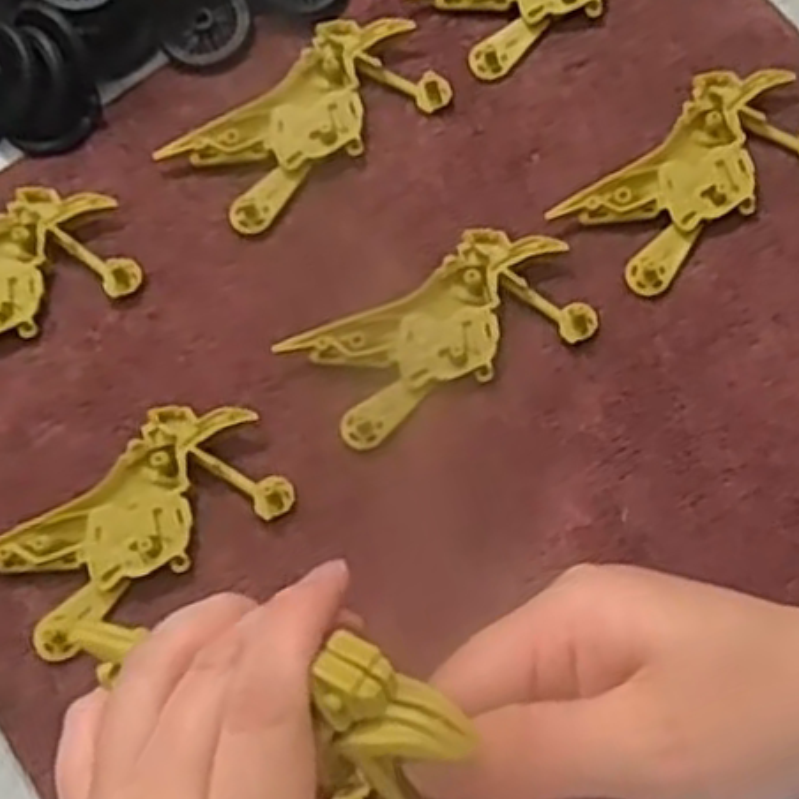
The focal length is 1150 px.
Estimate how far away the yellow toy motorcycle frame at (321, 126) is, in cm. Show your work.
Edges: (196, 168), (413, 20)
Real span ≈ 10.1 cm
Span in pixels = √((413 − 196)² + (168 − 20)²) = 263 px
Distance = focal length × real span / span in pixels = 1150 × 10.1 / 263 = 44.2 cm
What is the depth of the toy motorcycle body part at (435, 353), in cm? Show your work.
Edges: (314, 364), (562, 239)
Real span ≈ 10.0 cm
Span in pixels = √((562 − 314)² + (364 − 239)²) = 278 px
Distance = focal length × real span / span in pixels = 1150 × 10.0 / 278 = 41.4 cm
